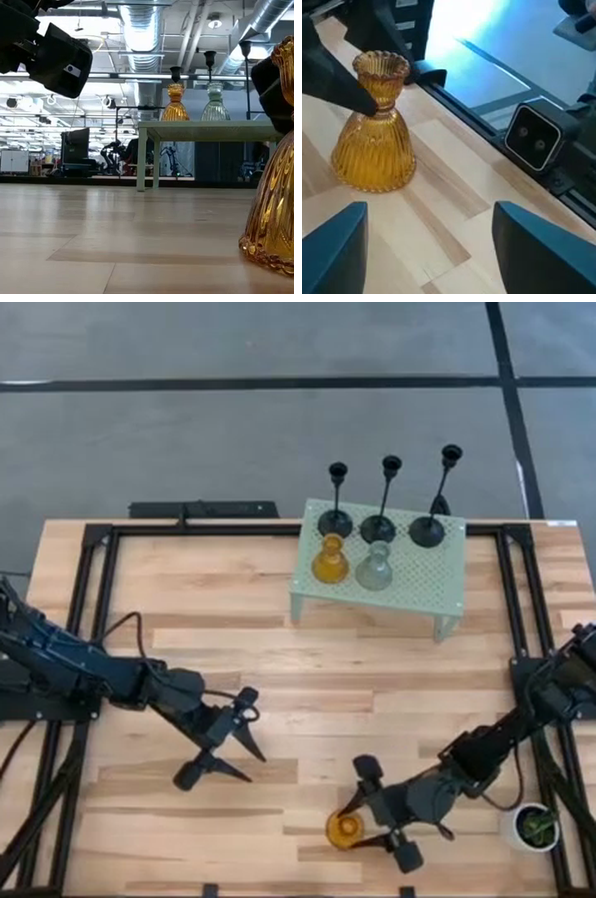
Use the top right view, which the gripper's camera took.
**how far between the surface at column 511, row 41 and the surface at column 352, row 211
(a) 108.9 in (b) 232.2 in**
a

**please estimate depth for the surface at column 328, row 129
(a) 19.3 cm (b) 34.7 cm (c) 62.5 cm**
b

